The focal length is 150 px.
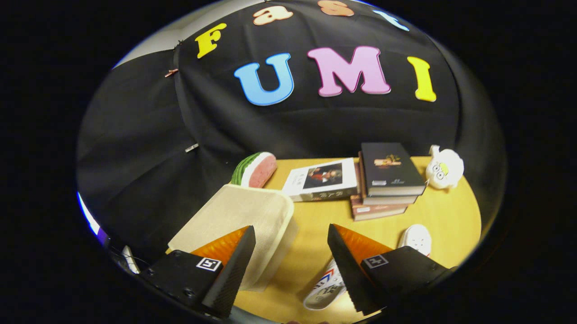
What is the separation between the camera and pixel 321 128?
756mm

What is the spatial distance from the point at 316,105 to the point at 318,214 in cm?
58.7

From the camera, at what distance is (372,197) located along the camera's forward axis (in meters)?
0.351

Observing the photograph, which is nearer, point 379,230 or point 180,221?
point 379,230

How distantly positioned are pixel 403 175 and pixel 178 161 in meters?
1.190

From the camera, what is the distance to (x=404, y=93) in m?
0.494

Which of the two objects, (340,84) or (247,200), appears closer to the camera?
(247,200)

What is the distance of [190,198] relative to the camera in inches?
33.45

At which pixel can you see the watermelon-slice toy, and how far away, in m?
(258, 168), 0.602 m

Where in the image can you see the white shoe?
[325,288]

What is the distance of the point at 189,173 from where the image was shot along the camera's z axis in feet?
2.874

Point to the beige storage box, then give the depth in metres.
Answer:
(239, 211), 0.302 metres

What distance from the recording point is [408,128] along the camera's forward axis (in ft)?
1.967

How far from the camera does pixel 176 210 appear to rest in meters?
0.724

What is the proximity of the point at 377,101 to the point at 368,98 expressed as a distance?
0.050 m

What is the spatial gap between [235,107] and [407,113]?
0.988 meters

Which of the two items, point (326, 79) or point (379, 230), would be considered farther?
point (326, 79)

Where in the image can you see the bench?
(444, 216)

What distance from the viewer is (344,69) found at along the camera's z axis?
524 millimetres

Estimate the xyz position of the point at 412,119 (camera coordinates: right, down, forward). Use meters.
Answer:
(0.651, -0.299, 0.561)

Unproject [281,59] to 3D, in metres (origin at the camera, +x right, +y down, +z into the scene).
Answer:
(-0.056, -0.640, 0.556)
